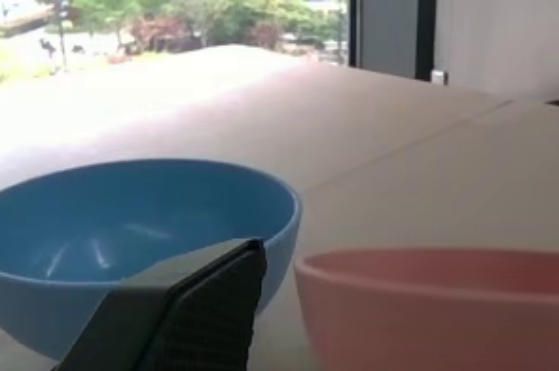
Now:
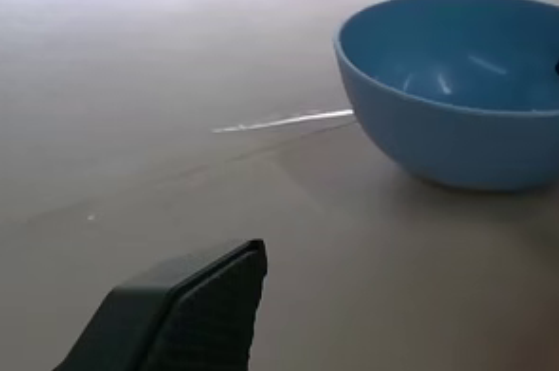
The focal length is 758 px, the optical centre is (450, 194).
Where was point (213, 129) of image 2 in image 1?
out of view
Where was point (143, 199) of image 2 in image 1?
out of view
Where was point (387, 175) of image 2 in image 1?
out of view
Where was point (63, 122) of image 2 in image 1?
out of view
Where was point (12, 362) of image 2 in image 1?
out of view
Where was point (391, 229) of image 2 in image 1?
out of view
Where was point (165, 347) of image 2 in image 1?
on the gripper
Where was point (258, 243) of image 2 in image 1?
on the gripper
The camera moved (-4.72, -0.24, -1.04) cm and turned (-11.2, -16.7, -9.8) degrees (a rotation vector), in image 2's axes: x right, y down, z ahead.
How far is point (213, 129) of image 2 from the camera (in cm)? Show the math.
Same point in image 1: out of view, so can't triangulate
Depth ≈ 36.7 cm
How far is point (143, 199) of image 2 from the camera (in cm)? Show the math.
Same point in image 1: out of view, so can't triangulate
Depth ≈ 31.4 cm
